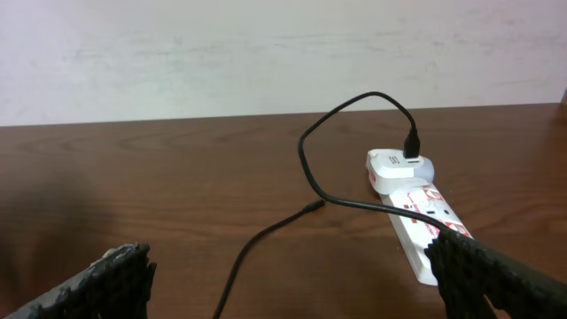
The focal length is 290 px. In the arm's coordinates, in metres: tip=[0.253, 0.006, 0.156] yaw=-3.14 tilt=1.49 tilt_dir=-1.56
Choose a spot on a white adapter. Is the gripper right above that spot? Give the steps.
White adapter: pixel (400, 175)
Where the gripper would land: below the picture
Error right in the picture ≈ 0.131 m
Error up in the picture ≈ 0.213 m
Picture right, in the arm's axes = (cos(yaw), sin(yaw)) = (cos(-3.14), sin(-3.14)) = (-1.000, -0.002)
Picture up, in the arm's axes = (-sin(yaw), cos(yaw)) = (0.002, -1.000)
Move = error right × picture right + error up × picture up = 0.131 × (-1.000, -0.002) + 0.213 × (0.002, -1.000) = (-0.131, -0.213) m
Target = tip + move = (0.253, 0.006) + (-0.131, -0.213) = (0.122, -0.207) m
Length of the move = √((-0.131)² + (-0.213)²) = 0.250 m
Lined up (within 0.02 m)? 0.250 ≥ 0.02, so no
